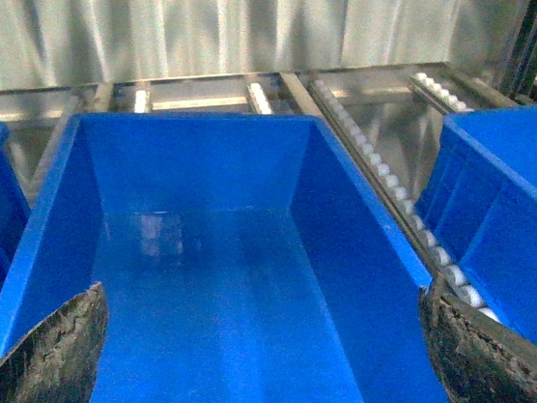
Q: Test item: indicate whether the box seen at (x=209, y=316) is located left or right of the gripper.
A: left
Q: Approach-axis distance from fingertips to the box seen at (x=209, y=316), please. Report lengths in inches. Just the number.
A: 11.2
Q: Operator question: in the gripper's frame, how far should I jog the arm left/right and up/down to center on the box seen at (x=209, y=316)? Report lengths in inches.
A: 1.3 to the left; 11.4 down
